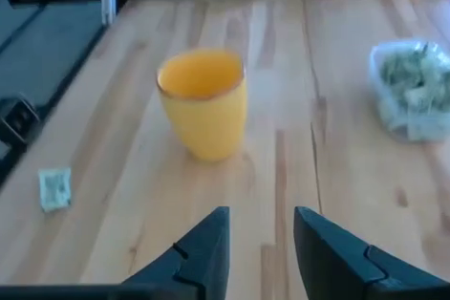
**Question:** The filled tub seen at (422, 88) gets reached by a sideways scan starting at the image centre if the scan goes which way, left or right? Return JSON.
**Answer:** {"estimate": "right"}

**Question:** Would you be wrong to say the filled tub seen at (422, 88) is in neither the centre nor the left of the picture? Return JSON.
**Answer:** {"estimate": "no"}

